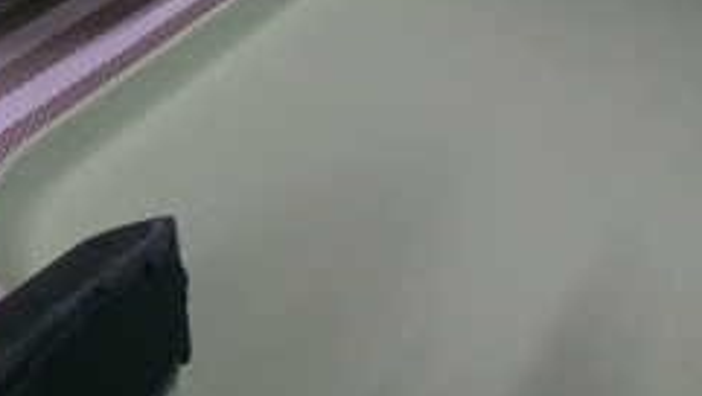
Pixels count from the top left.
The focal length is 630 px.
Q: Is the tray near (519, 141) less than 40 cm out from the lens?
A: Yes.
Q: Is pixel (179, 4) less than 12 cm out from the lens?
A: No.
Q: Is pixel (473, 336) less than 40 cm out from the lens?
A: Yes.
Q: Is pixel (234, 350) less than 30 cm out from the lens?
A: Yes.
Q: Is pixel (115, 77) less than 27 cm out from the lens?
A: Yes.
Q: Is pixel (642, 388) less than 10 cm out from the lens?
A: No.
